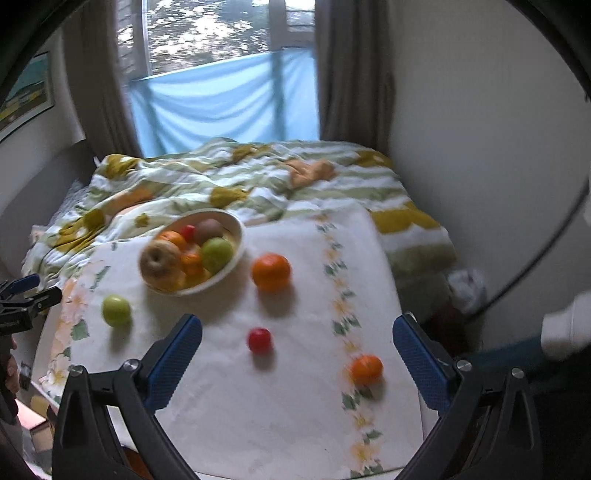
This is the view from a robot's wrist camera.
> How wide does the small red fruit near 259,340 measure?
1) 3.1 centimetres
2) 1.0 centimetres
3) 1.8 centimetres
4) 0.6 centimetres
1) 3.1 centimetres
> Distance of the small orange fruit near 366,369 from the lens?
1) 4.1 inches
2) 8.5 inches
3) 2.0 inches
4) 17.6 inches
2) 8.5 inches
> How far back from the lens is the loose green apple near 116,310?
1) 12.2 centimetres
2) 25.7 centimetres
2) 25.7 centimetres
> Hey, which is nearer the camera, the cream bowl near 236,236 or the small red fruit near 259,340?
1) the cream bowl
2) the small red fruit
2) the small red fruit
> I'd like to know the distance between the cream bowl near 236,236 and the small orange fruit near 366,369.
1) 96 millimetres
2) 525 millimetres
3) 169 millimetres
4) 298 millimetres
4) 298 millimetres
